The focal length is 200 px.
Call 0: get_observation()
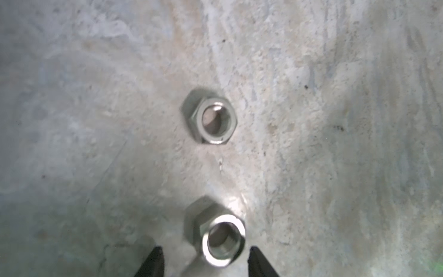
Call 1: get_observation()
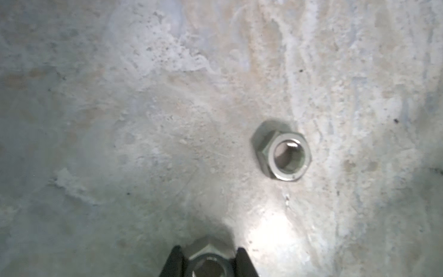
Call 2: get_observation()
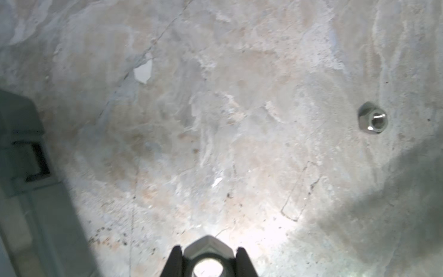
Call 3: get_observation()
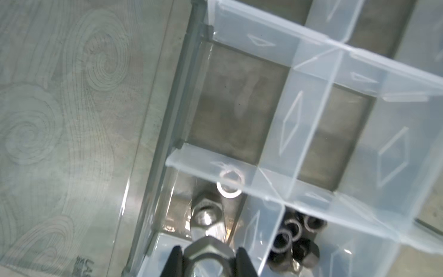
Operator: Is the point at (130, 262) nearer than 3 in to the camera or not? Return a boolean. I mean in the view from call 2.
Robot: false
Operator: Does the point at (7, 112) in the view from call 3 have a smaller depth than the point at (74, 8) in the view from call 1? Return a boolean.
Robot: false
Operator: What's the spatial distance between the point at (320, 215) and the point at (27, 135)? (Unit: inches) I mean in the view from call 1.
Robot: approximately 5.7 in
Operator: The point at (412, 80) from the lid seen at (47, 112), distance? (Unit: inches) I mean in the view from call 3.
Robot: approximately 9.0 in
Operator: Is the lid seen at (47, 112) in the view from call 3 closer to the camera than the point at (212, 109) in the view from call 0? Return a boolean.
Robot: false
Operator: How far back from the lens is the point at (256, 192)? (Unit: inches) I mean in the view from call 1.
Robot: approximately 4.0 in
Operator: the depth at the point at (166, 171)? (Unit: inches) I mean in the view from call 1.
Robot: approximately 3.7 in
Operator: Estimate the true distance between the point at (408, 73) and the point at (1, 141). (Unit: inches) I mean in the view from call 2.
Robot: approximately 13.6 in
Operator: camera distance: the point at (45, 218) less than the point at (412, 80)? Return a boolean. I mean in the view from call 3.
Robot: false
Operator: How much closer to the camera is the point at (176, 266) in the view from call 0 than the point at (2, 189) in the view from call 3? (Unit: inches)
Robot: 2.1 in
